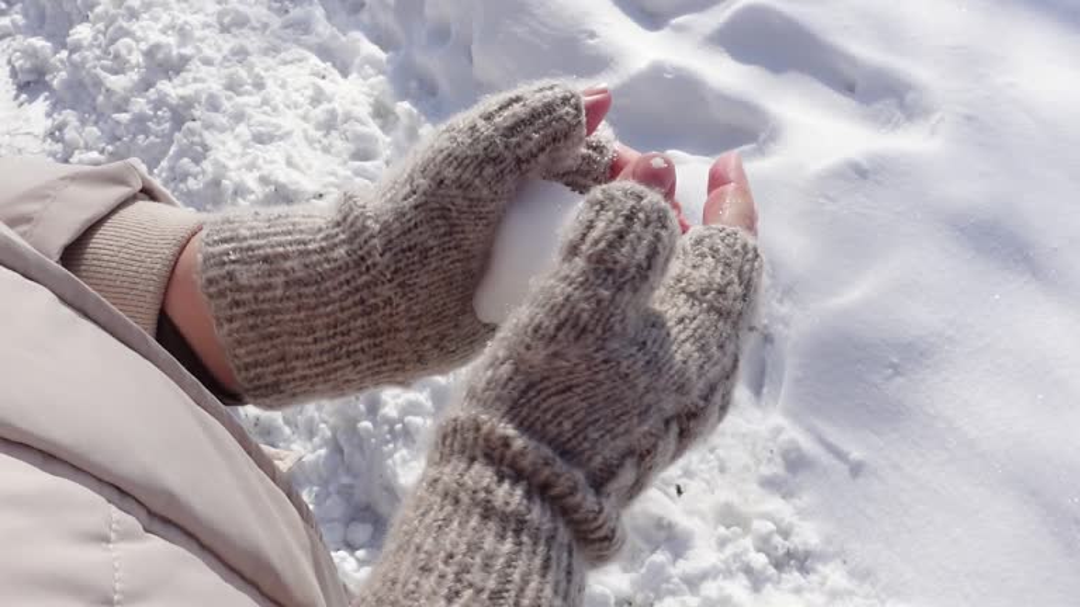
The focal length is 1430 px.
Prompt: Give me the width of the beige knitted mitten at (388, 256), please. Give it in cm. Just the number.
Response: 9.2

